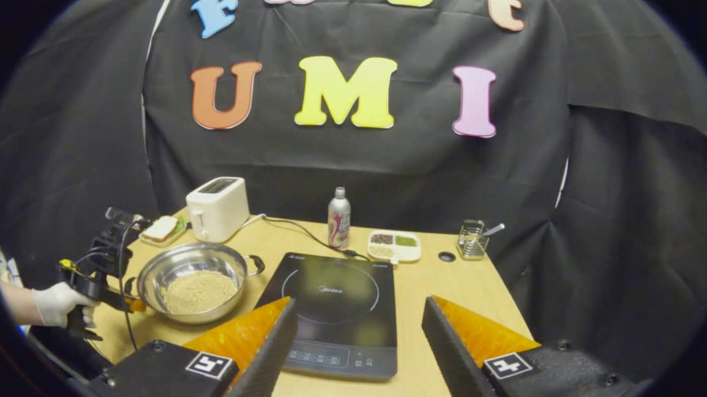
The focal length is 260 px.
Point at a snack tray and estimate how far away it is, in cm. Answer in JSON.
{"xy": [394, 246], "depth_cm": 73.1}
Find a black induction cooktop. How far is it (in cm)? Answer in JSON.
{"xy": [336, 306], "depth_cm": 45.0}
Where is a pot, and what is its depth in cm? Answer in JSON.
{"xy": [192, 290], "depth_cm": 46.0}
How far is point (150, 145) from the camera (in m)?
0.883
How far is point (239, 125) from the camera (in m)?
0.870
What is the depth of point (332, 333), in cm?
38.0
